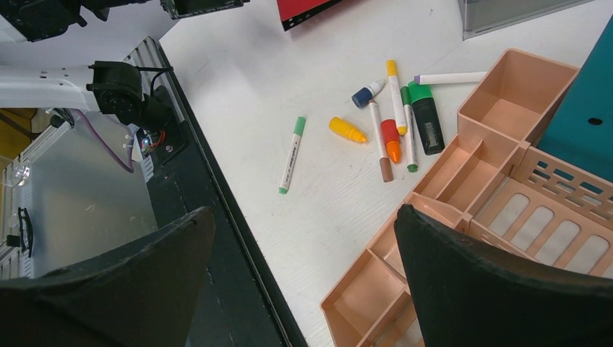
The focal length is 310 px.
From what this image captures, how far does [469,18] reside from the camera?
39.0 centimetres

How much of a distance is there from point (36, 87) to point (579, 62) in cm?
72.8

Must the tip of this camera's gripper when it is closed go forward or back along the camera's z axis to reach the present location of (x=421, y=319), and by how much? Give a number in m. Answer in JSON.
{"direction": "back", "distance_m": 0.032}

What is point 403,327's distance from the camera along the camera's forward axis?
327mm

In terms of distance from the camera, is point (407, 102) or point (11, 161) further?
point (11, 161)

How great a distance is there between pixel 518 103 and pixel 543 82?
5.0 cm

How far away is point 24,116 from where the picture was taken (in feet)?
8.21

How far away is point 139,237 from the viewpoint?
1.812 ft

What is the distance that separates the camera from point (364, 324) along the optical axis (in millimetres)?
339

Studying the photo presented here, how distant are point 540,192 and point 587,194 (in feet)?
0.17

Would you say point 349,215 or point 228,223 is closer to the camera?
point 349,215

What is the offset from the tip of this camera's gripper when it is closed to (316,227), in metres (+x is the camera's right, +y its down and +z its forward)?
(0.014, 0.050, 0.265)

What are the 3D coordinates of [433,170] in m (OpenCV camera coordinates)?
(0.137, -0.006, 0.337)

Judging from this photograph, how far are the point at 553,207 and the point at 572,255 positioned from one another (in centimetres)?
4.7

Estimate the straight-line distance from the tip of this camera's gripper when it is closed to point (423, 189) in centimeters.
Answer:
24.1

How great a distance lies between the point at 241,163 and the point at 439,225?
1.403 ft

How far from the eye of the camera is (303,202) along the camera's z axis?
43.5 centimetres

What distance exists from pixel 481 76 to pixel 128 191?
62.9cm

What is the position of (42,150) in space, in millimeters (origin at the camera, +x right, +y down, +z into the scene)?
(-702, -68, 819)

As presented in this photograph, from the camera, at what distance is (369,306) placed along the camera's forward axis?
0.34m

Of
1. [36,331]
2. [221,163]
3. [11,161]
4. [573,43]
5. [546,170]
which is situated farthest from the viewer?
[11,161]

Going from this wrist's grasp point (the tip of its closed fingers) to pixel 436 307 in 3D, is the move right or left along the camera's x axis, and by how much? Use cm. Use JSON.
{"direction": "right", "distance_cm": 4.5}

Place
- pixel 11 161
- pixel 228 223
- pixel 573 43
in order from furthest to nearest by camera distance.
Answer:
pixel 11 161, pixel 228 223, pixel 573 43

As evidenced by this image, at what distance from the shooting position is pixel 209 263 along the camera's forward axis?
46.6 cm

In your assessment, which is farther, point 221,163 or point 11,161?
point 11,161

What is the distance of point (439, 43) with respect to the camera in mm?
429

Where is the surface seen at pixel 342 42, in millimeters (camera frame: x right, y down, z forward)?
(57, -217, 504)
